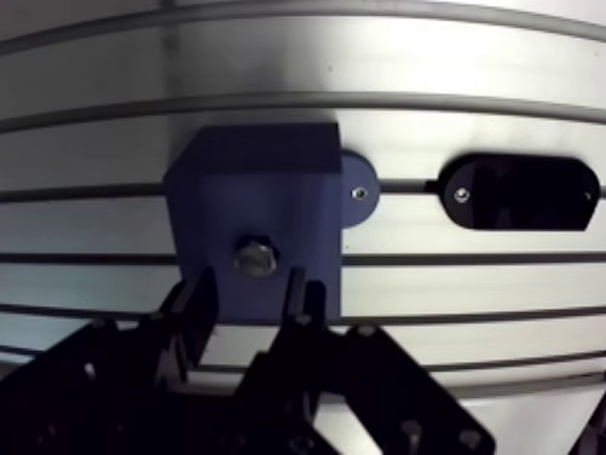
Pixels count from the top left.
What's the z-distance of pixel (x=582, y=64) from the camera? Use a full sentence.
The range from the camera to pixel (x=582, y=64) is 0.21 m.
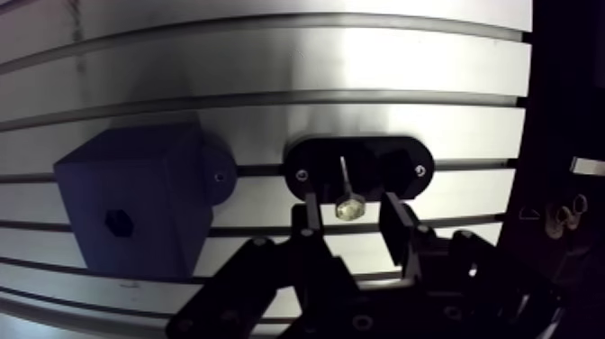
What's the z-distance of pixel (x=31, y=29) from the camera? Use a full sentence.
The range from the camera to pixel (x=31, y=29) is 0.19 m.
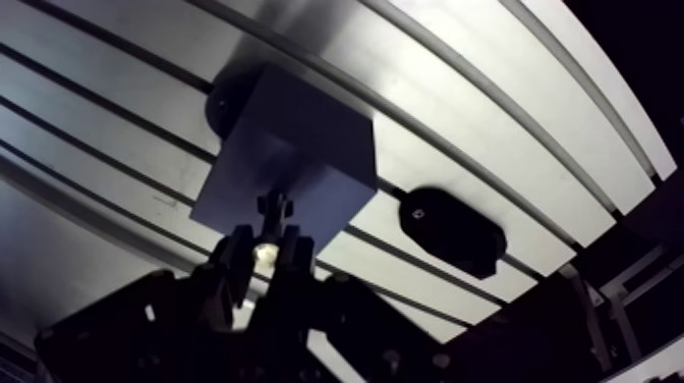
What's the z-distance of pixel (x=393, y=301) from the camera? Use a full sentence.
The range from the camera to pixel (x=393, y=301) is 0.37 m.
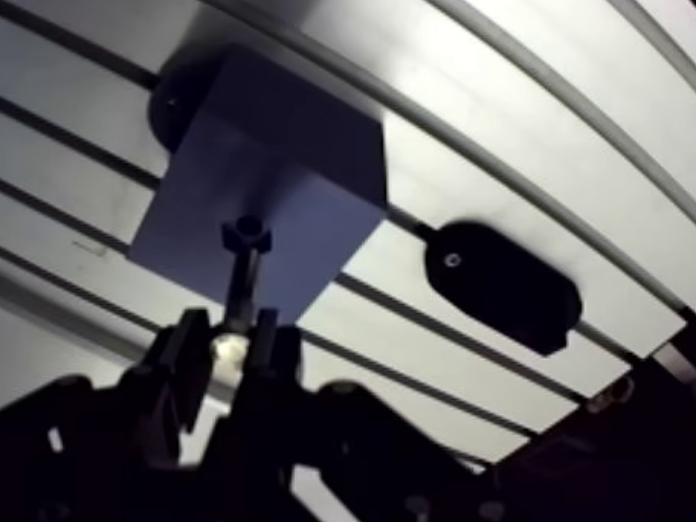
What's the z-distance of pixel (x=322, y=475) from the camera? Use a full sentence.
The range from the camera to pixel (x=322, y=475) is 0.13 m.
